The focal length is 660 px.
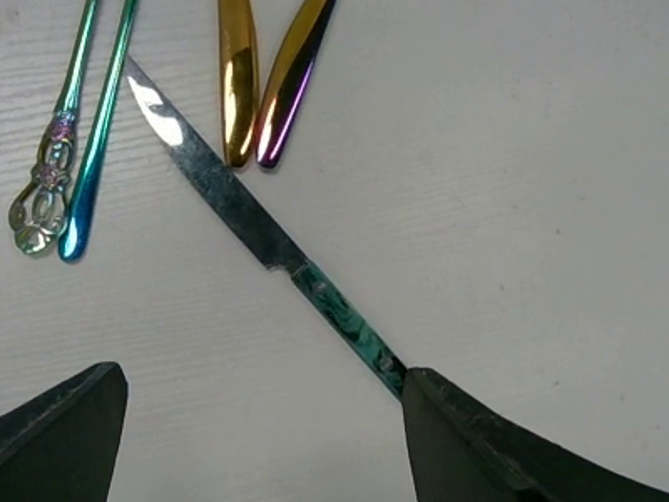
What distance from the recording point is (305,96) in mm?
301

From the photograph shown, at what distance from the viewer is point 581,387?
31.9 cm

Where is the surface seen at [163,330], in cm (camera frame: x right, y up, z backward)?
(-7.5, -3.5, -28.1)

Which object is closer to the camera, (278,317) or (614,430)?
(278,317)

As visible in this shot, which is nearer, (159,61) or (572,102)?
(159,61)

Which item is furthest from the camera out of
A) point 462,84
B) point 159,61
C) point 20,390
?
point 462,84

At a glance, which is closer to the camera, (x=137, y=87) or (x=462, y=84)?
(x=137, y=87)

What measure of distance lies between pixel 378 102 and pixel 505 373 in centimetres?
14.0

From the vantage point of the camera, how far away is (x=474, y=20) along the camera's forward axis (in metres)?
0.32

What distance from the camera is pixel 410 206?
1.010ft

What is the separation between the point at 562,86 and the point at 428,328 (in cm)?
13.4

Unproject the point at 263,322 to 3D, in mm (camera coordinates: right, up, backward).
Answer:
(-32, -32, -290)

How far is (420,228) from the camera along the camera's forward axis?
308 mm

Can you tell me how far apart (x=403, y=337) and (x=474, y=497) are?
0.21 m

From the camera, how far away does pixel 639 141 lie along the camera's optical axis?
1.096ft

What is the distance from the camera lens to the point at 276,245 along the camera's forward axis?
29.2 cm

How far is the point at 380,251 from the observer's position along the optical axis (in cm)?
30.4

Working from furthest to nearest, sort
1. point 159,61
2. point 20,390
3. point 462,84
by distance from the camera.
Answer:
point 462,84, point 159,61, point 20,390

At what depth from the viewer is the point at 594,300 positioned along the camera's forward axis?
32.4 centimetres

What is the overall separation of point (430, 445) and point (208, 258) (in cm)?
18.2

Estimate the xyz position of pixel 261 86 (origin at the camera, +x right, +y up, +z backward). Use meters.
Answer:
(-0.033, 0.073, -0.297)

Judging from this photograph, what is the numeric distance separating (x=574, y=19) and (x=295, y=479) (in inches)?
10.05

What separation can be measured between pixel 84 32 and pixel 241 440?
0.19 meters
